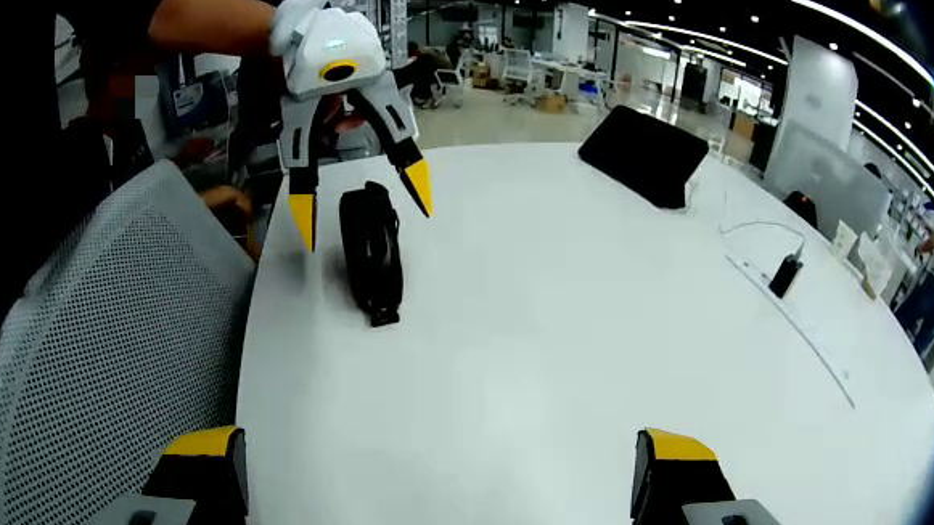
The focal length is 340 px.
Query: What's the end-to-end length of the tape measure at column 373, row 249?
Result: ~0.120 metres
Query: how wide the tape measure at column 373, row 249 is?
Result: ~0.046 metres
